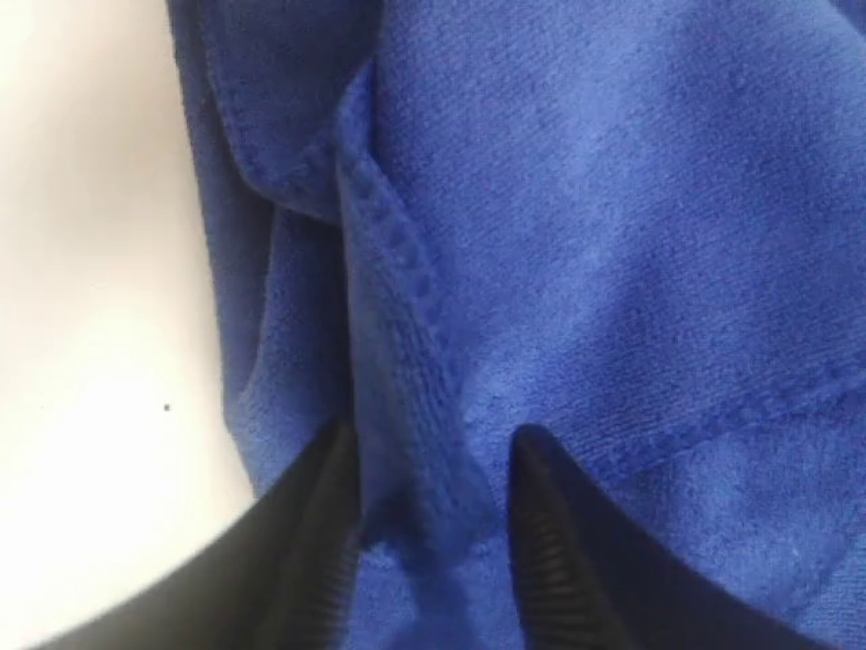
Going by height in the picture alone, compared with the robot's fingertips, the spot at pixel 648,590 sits lower.
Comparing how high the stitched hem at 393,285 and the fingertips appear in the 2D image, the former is higher.
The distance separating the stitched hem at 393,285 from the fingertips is 3.8 cm.
